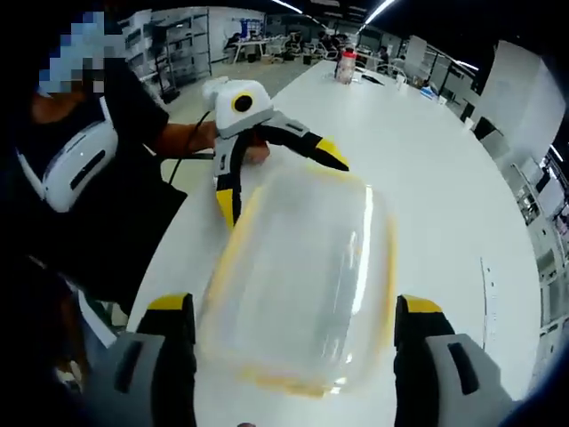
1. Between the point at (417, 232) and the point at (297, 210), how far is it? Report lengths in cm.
20.5 cm
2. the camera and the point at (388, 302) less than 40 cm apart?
yes
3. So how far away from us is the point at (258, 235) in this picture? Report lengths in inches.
9.6 in
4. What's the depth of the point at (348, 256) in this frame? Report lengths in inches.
9.3 in
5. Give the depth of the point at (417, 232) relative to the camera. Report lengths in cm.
26.6 cm
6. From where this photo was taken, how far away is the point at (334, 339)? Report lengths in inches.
6.9 in
